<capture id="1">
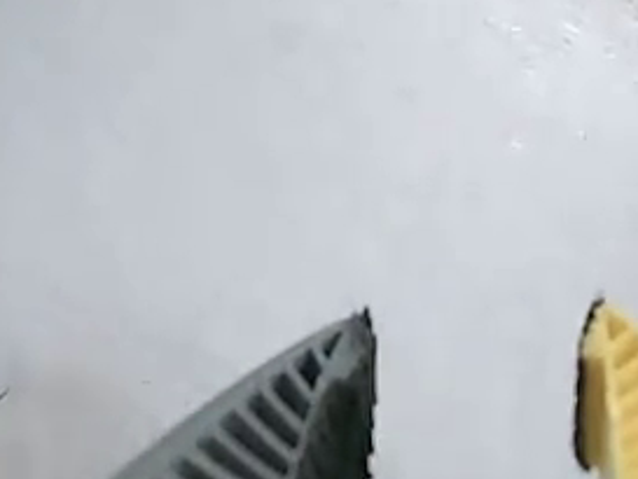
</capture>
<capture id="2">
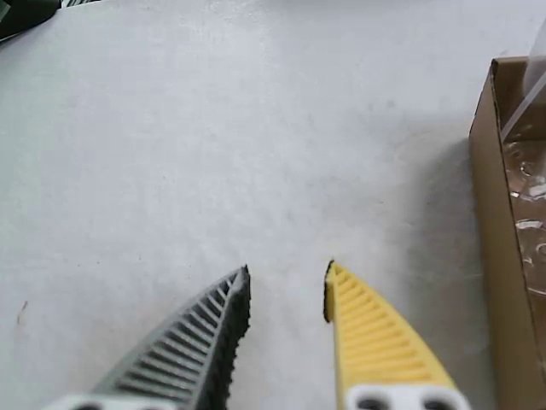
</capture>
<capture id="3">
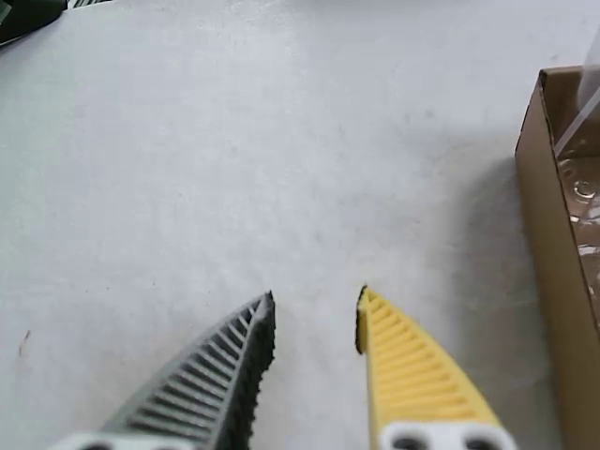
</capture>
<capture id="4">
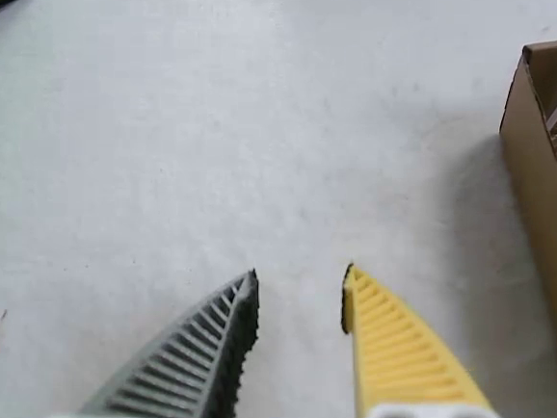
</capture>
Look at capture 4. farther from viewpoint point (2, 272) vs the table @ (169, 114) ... the table @ (169, 114)
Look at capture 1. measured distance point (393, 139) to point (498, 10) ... 10.0 cm
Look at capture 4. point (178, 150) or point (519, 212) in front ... point (519, 212)
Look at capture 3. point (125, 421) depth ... 8.3 cm
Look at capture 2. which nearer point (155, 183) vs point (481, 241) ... point (481, 241)
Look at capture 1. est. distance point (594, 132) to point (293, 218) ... 12.3 cm
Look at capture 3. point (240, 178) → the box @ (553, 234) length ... 16.4 cm
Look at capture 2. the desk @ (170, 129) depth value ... 28.0 cm
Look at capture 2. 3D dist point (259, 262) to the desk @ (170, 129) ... 13.0 cm
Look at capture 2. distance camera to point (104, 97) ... 31.4 cm
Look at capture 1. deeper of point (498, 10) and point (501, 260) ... point (498, 10)
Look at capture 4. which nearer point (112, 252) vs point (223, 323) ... point (223, 323)
